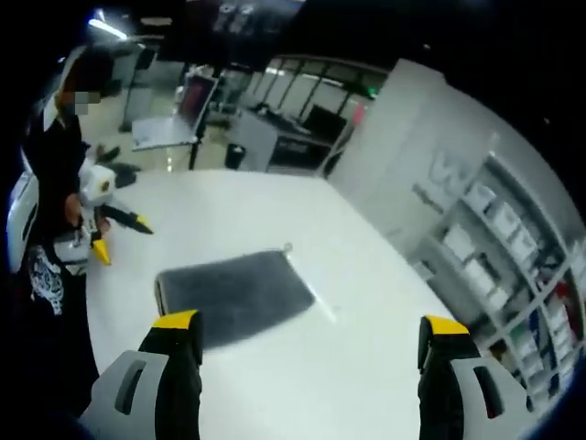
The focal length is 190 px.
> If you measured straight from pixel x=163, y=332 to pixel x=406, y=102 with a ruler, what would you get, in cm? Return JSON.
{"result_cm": 325.3}
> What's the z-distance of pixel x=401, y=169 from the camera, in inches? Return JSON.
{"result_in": 96.5}
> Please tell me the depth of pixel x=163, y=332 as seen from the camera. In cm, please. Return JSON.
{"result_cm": 7.0}
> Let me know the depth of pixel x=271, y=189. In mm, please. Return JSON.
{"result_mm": 846}
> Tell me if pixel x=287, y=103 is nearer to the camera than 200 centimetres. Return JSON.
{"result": false}
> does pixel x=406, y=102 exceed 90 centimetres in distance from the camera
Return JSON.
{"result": true}
